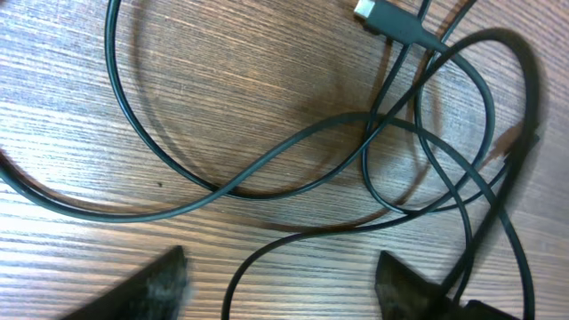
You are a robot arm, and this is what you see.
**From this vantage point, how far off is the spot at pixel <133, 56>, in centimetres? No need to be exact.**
approx. 12 cm

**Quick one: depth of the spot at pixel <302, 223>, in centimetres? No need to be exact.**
approx. 18 cm

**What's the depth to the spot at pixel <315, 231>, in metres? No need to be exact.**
approx. 0.19 m

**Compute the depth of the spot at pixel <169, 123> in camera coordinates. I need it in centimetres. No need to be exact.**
approx. 14 cm

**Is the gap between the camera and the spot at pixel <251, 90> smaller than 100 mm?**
no

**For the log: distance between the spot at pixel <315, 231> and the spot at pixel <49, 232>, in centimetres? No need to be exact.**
approx. 15 cm

